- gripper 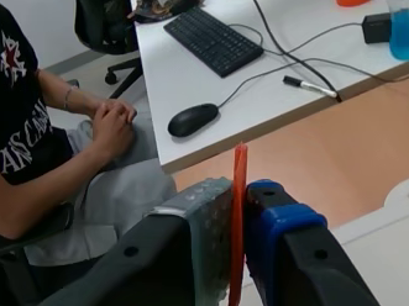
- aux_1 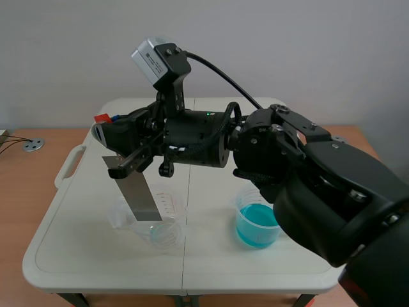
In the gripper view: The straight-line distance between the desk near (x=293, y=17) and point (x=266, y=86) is 275mm.
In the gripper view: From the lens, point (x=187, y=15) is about 1348mm away.
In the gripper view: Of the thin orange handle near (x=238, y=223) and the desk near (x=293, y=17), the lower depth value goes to the thin orange handle.
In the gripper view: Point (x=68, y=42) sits 3185mm from the camera.
